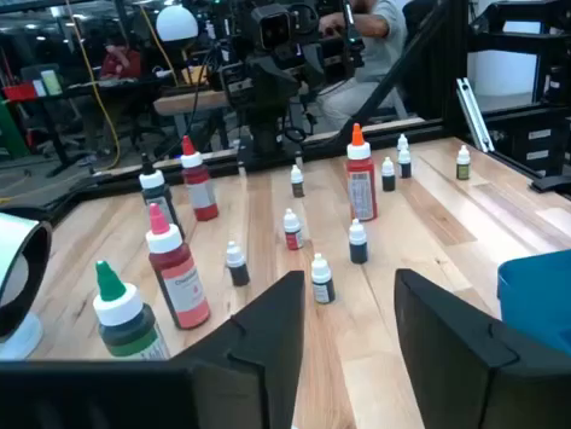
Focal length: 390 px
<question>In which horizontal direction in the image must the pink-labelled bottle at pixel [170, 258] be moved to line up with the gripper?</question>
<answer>Right.</answer>
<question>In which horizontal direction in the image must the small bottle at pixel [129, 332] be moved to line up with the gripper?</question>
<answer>Right.</answer>
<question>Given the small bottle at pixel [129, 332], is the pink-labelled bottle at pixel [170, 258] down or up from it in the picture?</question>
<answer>Up.</answer>
